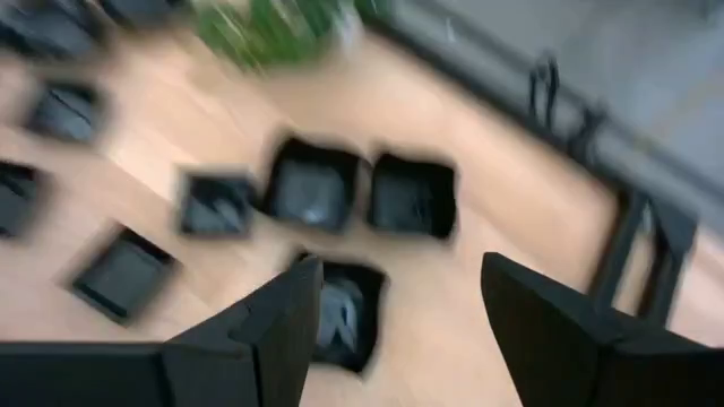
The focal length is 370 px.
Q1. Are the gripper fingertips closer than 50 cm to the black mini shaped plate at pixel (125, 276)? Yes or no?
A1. Yes

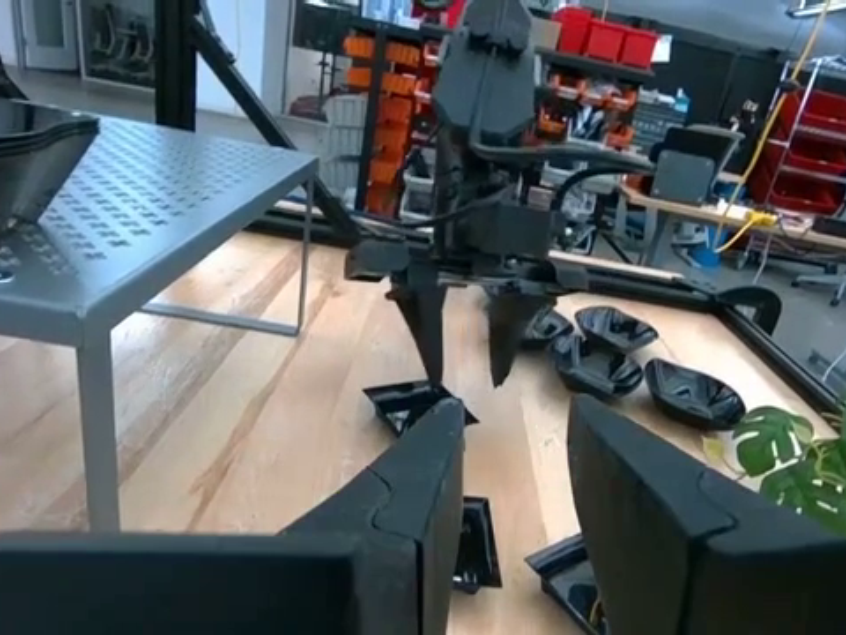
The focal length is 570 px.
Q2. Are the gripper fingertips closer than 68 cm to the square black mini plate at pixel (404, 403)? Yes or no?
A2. Yes

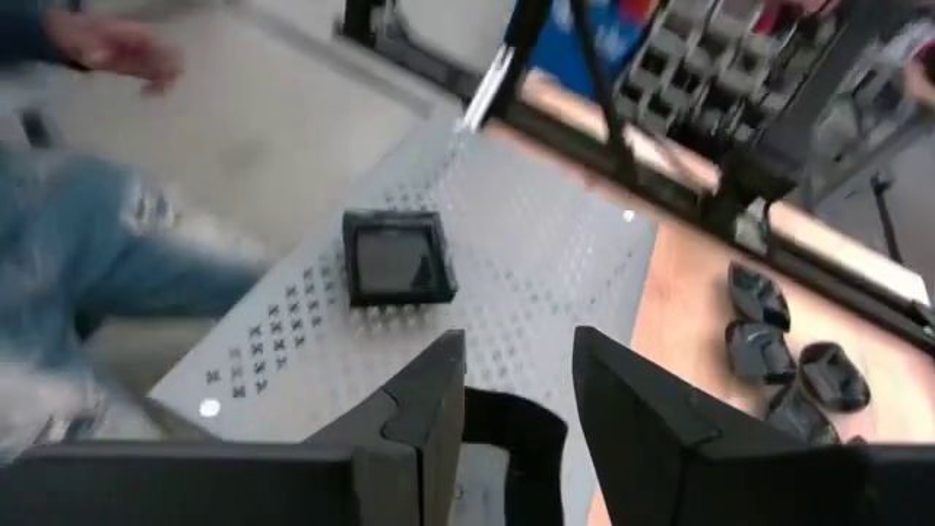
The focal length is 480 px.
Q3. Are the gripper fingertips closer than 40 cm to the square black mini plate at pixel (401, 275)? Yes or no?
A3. Yes

